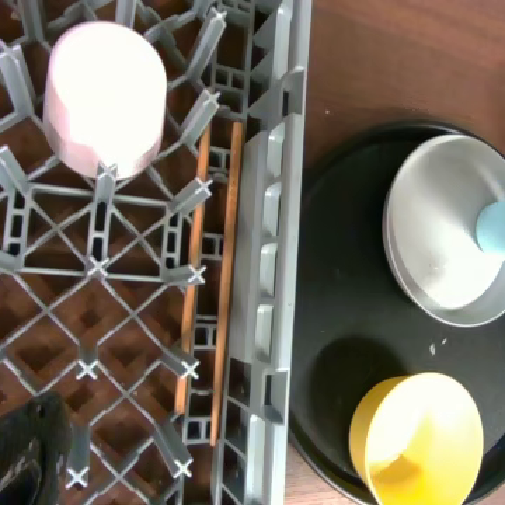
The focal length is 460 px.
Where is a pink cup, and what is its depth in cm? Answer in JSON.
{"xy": [105, 98], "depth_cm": 23.6}
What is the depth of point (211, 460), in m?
0.331
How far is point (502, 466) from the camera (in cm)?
44.9
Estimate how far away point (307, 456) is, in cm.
35.9
